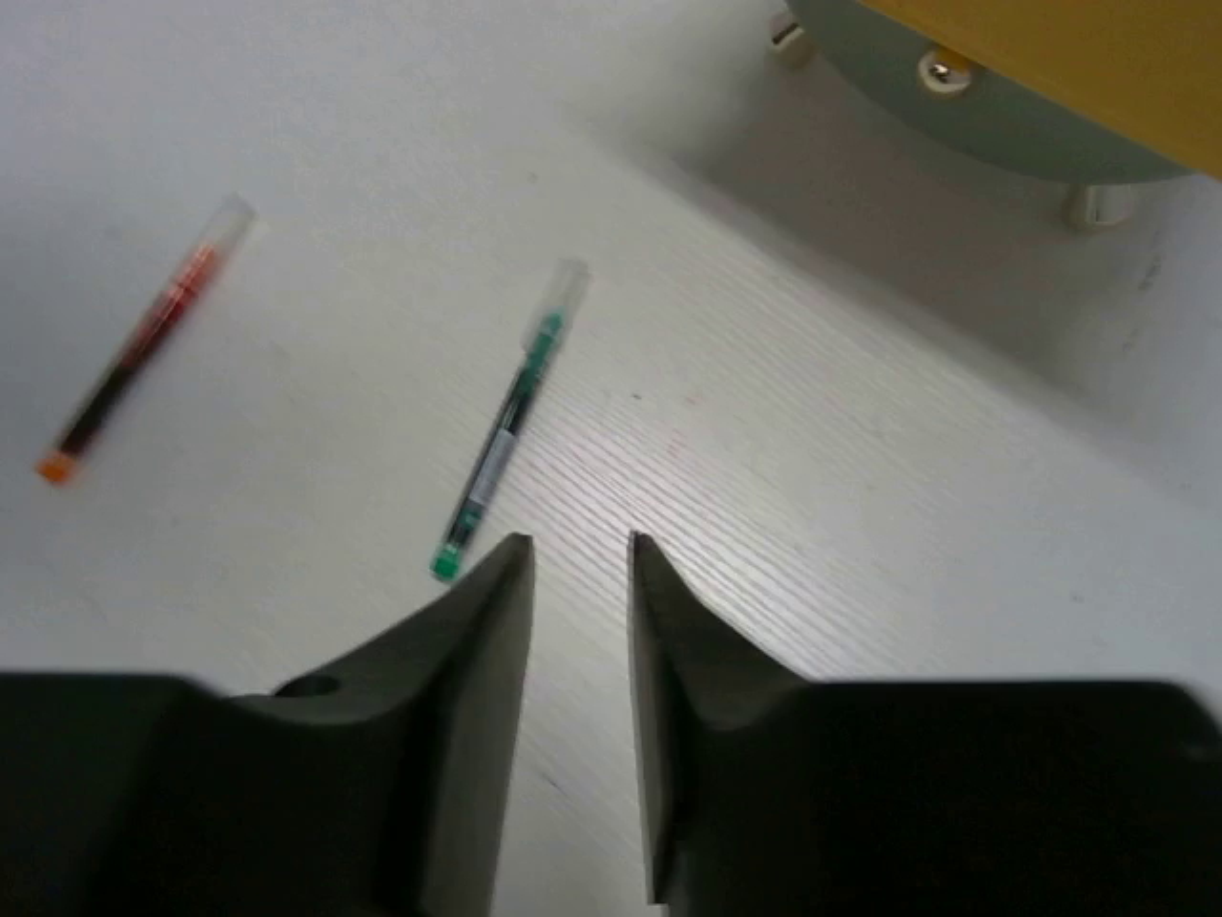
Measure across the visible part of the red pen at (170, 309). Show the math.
Actual size ≈ 14.2 cm
Edges: (48, 481), (246, 203)
Size in the image = √((246 - 48)² + (481 - 203)²) = 341 px
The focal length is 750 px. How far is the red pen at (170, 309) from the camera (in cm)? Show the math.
Distance = focal length · actual size / size in the image = 750 · 14.2 / 341 = 31.2 cm
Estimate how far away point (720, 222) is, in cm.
32.6
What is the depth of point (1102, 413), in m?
0.294
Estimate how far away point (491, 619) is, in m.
0.101
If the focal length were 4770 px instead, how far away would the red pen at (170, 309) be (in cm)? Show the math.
Distance = focal length · actual size / size in the image = 4770 · 14.2 / 341 = 198.6 cm
